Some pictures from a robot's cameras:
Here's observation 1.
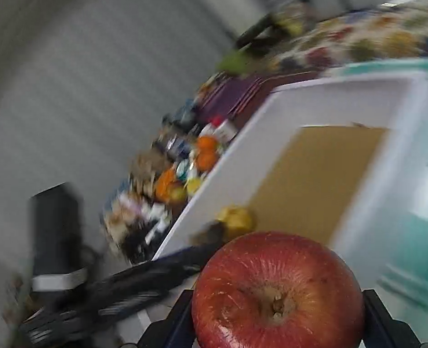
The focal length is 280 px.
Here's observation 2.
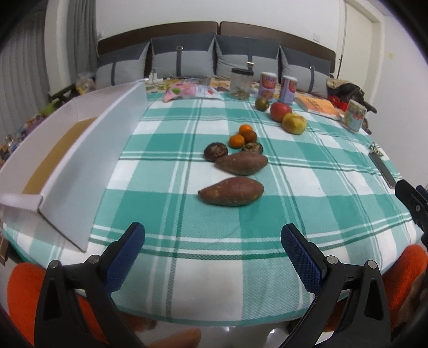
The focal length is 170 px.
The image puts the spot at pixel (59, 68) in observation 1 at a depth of 7.9 ft.
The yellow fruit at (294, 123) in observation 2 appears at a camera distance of 1.2 ft.
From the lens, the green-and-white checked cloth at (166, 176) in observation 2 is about 0.9 ft away.
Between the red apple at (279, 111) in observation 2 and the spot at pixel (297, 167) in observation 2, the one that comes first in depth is the spot at pixel (297, 167) in observation 2.
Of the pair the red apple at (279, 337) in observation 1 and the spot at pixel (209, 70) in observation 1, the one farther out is the spot at pixel (209, 70) in observation 1.
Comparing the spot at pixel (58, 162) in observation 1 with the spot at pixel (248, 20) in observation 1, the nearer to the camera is the spot at pixel (248, 20) in observation 1.
